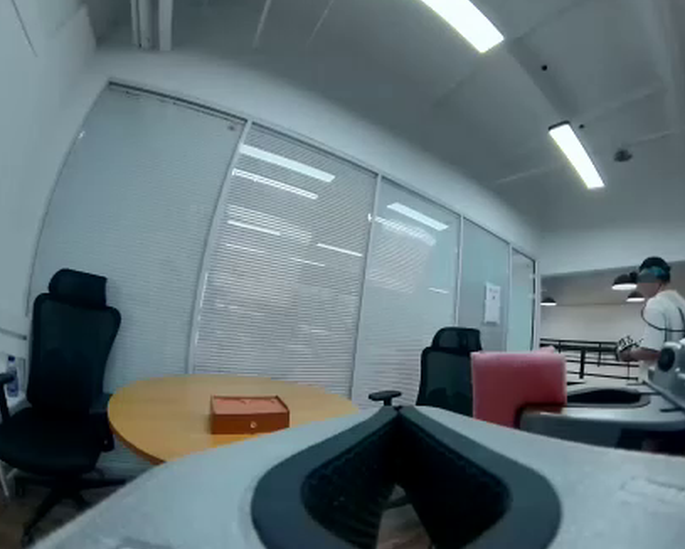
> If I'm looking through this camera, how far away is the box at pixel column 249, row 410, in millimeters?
Its depth is about 792 millimeters.
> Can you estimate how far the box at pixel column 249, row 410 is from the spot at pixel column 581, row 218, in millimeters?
Around 5265 millimeters, point to point.
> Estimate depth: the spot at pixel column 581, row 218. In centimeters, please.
Its depth is about 317.5 centimeters.
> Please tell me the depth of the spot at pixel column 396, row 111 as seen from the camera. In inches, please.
Somewhere near 97.2 inches.
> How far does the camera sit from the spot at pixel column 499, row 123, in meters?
Depth: 2.525 meters.
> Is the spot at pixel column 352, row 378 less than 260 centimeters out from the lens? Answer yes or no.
yes
